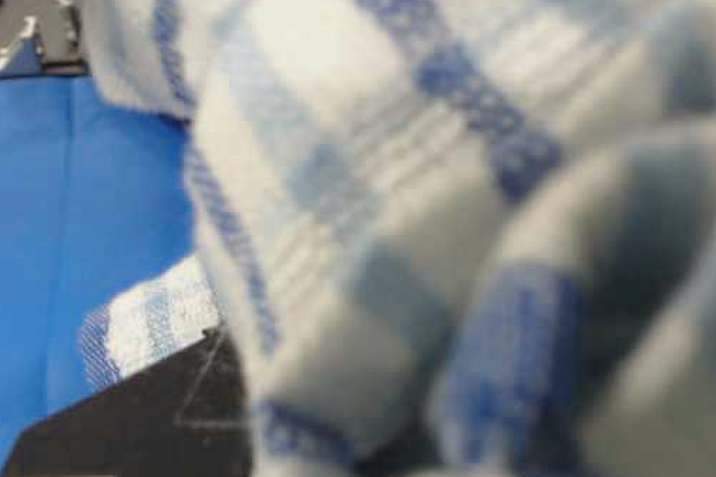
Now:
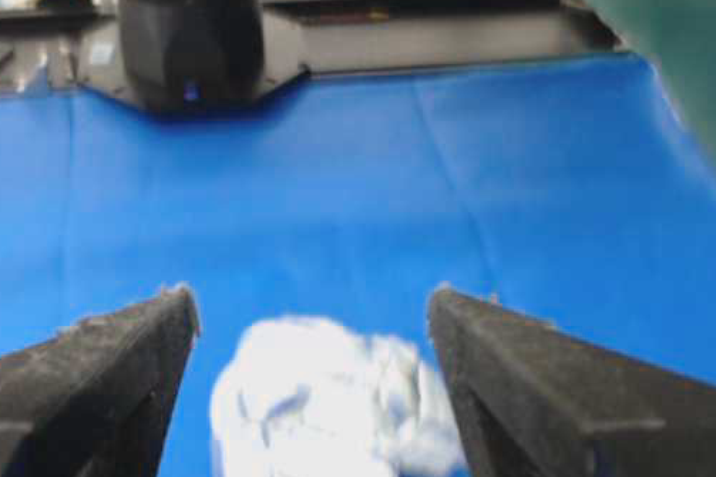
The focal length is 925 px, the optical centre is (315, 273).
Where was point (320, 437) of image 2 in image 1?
out of view
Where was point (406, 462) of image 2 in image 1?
out of view
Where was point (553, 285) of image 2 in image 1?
out of view
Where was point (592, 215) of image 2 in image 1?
out of view
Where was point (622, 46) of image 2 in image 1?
out of view
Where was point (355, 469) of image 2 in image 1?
out of view
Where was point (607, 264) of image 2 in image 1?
out of view
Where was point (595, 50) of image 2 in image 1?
out of view
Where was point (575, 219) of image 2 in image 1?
out of view
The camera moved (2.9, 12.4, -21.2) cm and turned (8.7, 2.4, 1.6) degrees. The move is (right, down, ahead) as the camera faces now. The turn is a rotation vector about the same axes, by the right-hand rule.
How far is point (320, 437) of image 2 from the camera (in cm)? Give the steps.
Same point in image 1: out of view, so can't triangulate
Depth by eye ≈ 43.2 cm
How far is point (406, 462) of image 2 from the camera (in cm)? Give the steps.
Same point in image 1: out of view, so can't triangulate
Depth by eye ≈ 44.6 cm
